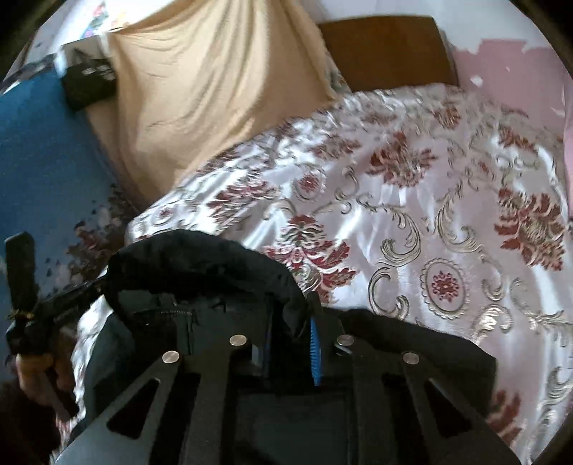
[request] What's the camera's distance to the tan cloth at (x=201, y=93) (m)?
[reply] 0.772 m
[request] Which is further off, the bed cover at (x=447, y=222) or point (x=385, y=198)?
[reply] point (x=385, y=198)
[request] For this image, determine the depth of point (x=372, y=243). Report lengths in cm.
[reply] 27.8 cm
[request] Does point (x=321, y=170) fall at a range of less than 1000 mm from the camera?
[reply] yes
